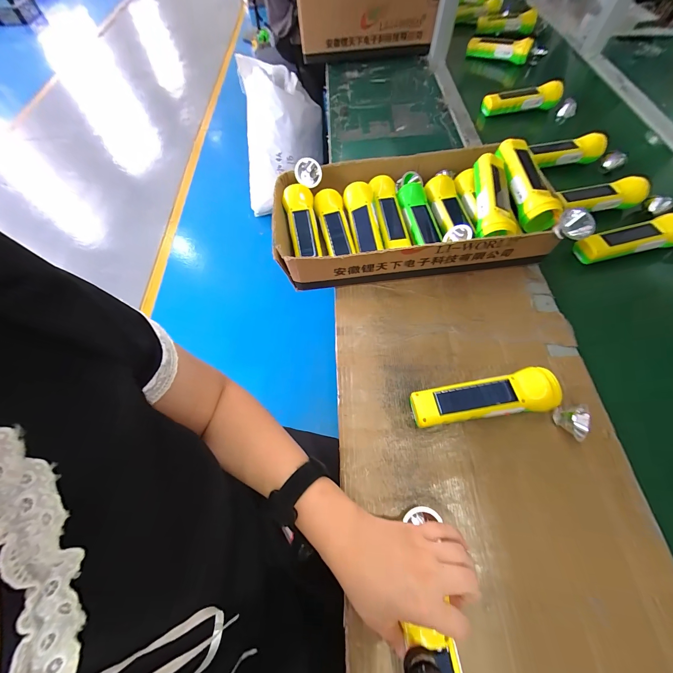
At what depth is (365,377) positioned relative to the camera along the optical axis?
1.316 feet

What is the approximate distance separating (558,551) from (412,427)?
0.636 ft

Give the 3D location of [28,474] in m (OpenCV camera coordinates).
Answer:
(-0.142, 0.063, 0.134)

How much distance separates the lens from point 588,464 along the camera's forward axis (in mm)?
343

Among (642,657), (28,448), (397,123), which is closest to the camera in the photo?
(28,448)

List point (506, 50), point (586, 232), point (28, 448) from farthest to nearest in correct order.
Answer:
point (506, 50) > point (586, 232) > point (28, 448)

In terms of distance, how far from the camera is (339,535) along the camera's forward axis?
0.260 meters

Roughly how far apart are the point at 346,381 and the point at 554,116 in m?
0.856

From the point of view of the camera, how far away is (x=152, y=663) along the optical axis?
0.150m

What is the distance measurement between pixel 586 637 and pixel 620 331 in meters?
0.825

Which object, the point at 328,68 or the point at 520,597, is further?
the point at 328,68

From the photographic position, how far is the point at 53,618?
5.18 inches

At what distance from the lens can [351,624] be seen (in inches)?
11.19

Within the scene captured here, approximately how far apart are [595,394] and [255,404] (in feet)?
1.395

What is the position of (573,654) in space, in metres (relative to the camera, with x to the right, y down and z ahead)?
(0.224, 0.300, 0.274)

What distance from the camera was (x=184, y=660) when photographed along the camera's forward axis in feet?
0.538

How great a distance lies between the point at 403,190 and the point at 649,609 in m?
0.598

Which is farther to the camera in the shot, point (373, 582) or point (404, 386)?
point (404, 386)

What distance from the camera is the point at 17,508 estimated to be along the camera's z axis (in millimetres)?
131

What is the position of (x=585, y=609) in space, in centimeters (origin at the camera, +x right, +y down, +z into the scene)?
(24.9, 27.2, 29.0)

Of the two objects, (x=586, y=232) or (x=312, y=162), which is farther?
(x=312, y=162)

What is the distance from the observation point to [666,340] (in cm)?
75.8

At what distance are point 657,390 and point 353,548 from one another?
100.9cm
